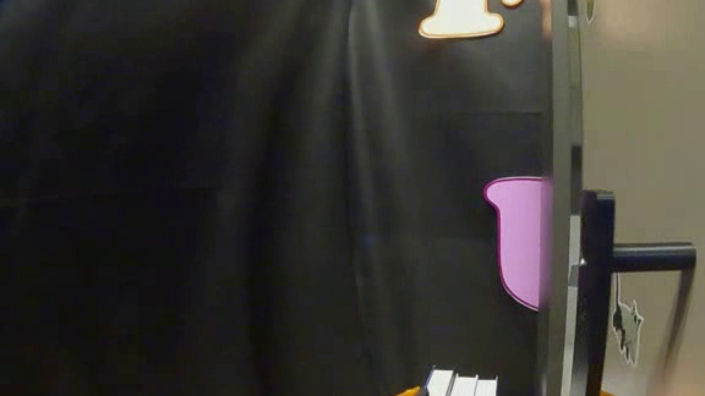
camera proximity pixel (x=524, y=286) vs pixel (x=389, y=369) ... pixel (x=524, y=286)
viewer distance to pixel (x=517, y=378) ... 71.5 centimetres
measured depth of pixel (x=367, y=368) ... 83.4 centimetres
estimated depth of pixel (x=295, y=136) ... 69.6 centimetres
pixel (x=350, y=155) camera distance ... 84.2 centimetres
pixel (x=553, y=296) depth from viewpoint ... 27.9 centimetres
